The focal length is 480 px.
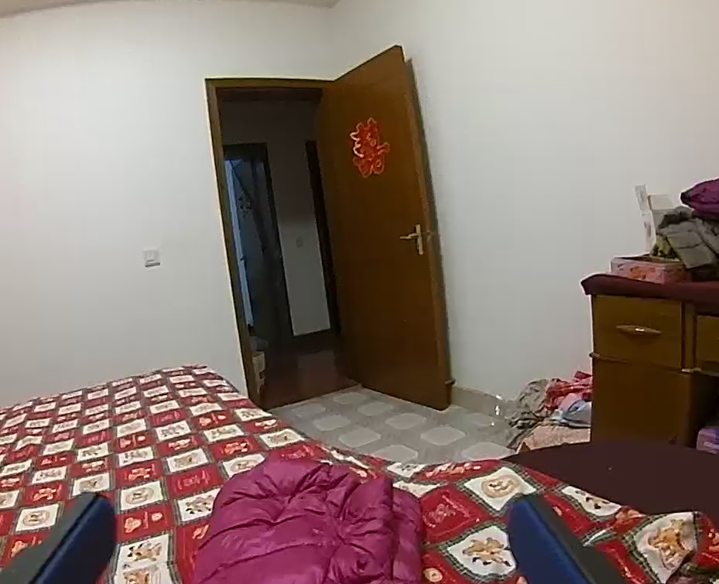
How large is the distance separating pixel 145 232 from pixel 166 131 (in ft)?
1.92

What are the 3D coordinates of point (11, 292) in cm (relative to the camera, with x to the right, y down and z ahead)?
(-169.8, -5.9, 191.6)

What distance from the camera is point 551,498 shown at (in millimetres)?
511

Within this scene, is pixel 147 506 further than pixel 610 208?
No

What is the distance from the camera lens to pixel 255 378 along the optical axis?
8.977 ft

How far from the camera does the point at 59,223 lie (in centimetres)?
206.7

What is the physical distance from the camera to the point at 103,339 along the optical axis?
7.180 ft

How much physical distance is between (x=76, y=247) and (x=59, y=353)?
0.55 m

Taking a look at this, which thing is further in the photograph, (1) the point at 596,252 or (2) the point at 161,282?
(2) the point at 161,282

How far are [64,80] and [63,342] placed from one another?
1.43 metres

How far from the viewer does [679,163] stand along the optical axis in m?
1.29

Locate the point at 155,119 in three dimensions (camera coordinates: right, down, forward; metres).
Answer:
(-1.082, -0.990, 2.358)

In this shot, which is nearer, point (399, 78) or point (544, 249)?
point (544, 249)

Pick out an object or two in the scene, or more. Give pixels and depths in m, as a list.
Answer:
- cover (684,546): 0.333 m
- bed (28,452): 0.890 m

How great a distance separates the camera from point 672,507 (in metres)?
0.43

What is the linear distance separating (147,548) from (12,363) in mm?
1988

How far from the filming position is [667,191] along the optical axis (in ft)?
4.44

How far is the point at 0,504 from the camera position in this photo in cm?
61.9
